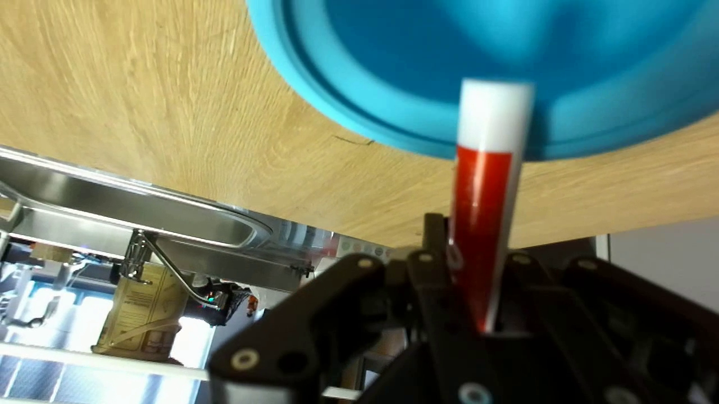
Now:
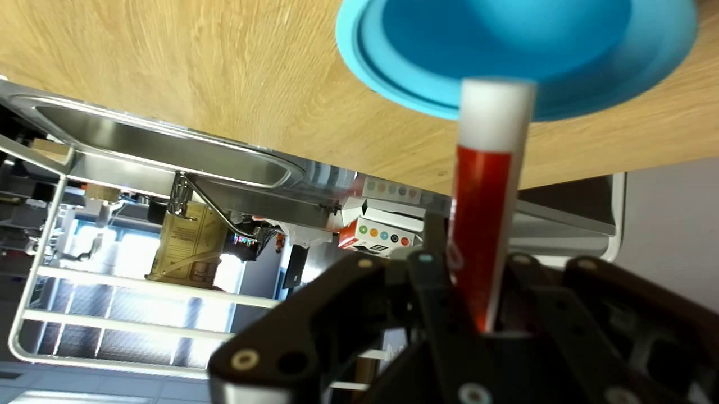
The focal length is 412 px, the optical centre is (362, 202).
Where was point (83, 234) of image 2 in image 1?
[38, 297]
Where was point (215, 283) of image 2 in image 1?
[172, 354]
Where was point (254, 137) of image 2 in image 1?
[211, 191]
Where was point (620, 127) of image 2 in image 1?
[618, 181]
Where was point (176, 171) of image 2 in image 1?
[134, 230]
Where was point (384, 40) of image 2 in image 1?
[329, 35]
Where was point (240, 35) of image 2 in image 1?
[181, 69]
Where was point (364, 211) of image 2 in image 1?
hidden
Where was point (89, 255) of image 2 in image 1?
[41, 320]
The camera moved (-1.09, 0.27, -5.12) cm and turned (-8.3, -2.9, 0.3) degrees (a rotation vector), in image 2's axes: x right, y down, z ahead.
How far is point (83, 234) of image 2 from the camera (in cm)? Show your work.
Same point in image 1: (38, 297)
Lens distortion: small
Without the rotation = (38, 297) rotated by (8.3, 2.9, -0.3) degrees = (77, 235)
Shift in x = 77 - 83 = -6 px, too small to triangulate
Estimated depth ~ 344.8 cm
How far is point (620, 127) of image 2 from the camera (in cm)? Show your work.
Same point in image 1: (618, 181)
Lens distortion: small
Without the rotation = (618, 181) rotated by (8.3, 2.9, -0.3) degrees = (653, 117)
Shift in x = 653 - 620 = 33 px
Pixels from centre = 653 - 362 = 291 px
Depth = (focal length * move right - pixels from centre * move ahead) / shift = (412 * (-1.09) - 291 * (-5.12)) / 33 = (-449.08 - (-1489.92)) / 33 = 1040.84 / 33 = 31.5 cm
